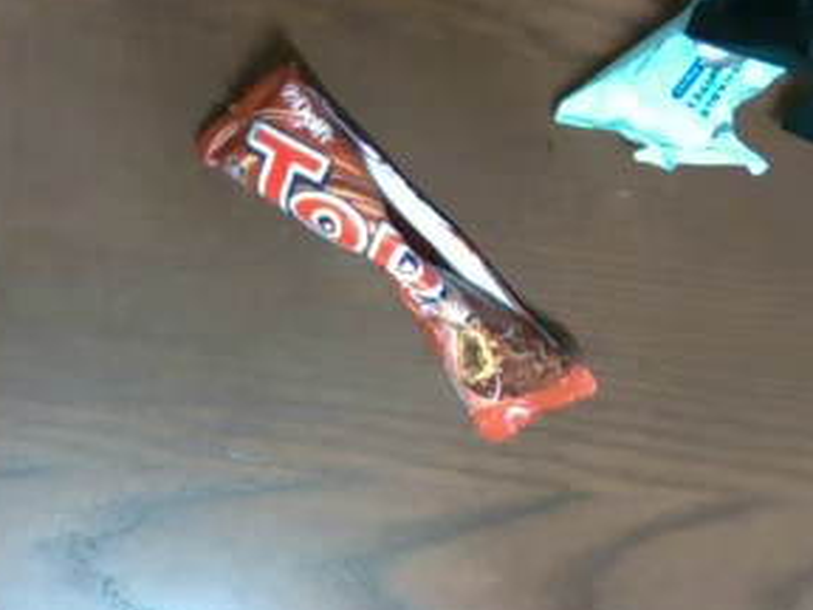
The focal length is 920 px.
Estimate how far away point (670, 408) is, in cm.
39.4
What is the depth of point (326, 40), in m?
0.365
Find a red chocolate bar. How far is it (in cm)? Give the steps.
Position in the image: (280, 142)
Edges: (240, 100), (538, 413)
Size in pixels = sqrt((538 - 240)^2 + (413 - 100)^2) = 432 px
Physical size ≈ 16.6 cm
Depth = focal length * physical size / size in pixels = 920 * 16.6 / 432 = 35.4 cm
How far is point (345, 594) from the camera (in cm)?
37.3
